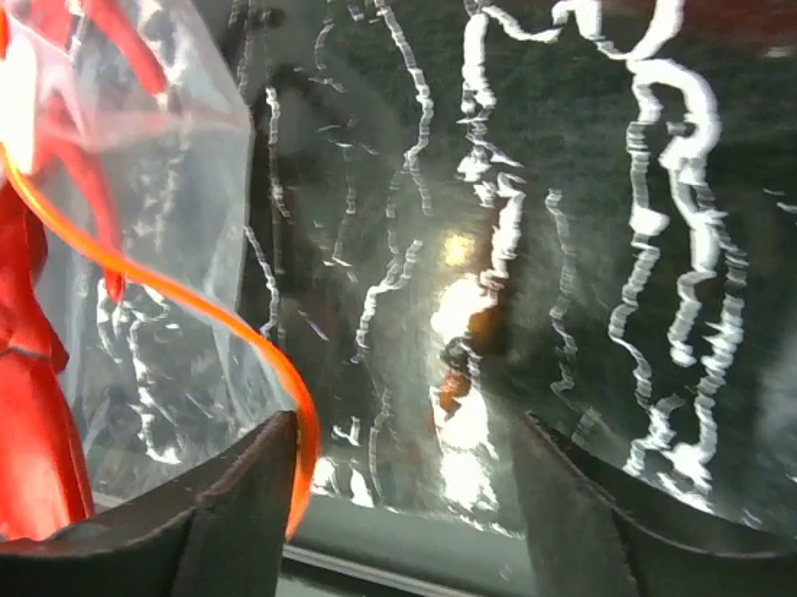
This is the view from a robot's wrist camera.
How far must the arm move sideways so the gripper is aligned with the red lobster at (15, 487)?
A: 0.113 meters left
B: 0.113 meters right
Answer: A
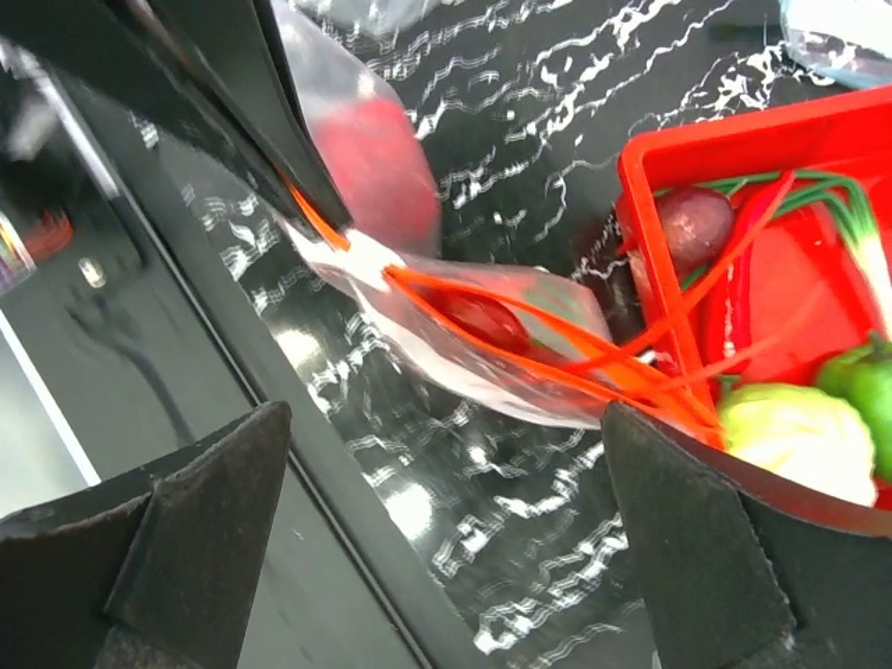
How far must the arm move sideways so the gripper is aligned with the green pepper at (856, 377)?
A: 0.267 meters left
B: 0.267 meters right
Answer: B
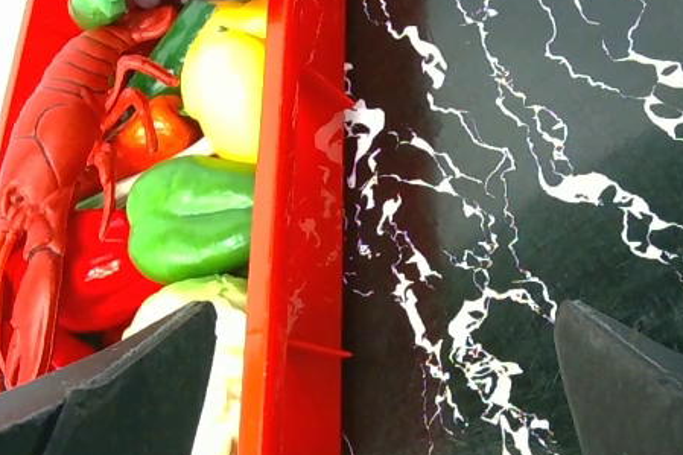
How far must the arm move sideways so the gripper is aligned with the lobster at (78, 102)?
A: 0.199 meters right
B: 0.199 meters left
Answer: B
